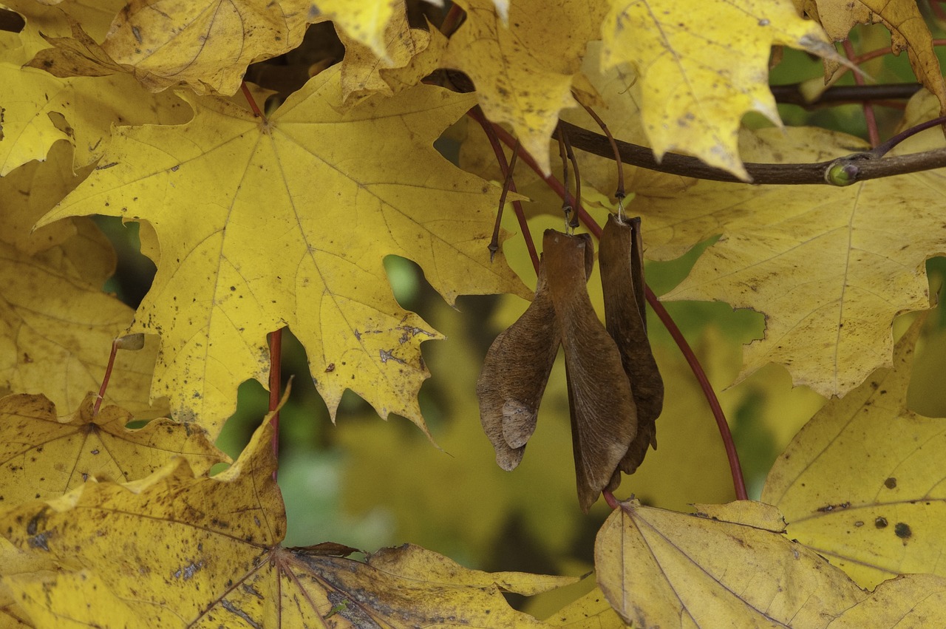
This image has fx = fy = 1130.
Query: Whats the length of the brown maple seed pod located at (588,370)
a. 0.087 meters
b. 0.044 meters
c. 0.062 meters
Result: b
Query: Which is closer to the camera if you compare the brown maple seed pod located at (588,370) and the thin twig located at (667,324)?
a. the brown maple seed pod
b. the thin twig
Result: a
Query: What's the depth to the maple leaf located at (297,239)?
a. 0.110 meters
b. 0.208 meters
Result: b
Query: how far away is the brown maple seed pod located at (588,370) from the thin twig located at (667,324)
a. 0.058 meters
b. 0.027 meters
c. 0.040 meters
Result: c
